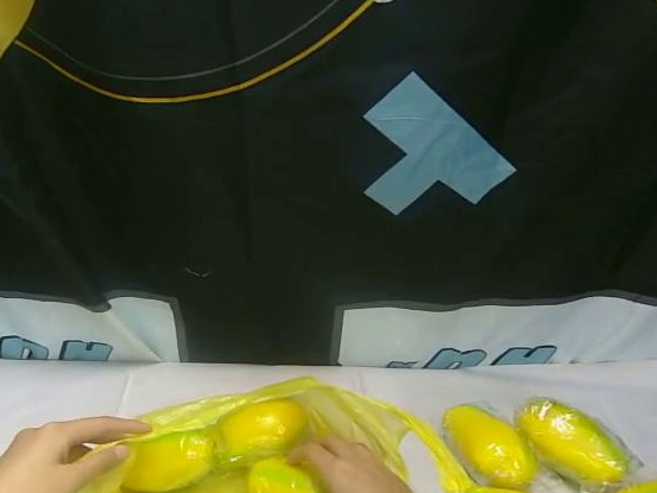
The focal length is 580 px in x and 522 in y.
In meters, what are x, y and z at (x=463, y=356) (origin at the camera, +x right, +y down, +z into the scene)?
(0.168, 0.155, 0.733)

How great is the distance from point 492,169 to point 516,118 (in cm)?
5.4

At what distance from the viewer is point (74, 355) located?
691 mm

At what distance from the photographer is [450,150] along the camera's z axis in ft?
1.779

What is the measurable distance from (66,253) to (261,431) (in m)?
0.279

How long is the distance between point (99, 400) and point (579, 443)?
512 mm

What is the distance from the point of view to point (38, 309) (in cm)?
63.8

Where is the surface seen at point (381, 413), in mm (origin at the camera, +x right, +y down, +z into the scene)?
(45, 158, 486)

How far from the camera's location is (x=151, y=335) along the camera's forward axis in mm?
685

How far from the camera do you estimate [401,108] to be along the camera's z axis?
0.501 meters

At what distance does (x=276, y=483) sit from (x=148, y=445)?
0.120m

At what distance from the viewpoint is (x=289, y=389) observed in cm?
47.6

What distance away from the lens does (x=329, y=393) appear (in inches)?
19.31

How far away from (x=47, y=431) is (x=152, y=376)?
311 millimetres

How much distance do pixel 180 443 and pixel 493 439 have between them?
0.296 metres

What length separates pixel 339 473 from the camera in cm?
43.0

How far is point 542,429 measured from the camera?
1.882ft

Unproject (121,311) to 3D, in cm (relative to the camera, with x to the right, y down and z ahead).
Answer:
(-24.1, 8.4, 64.9)
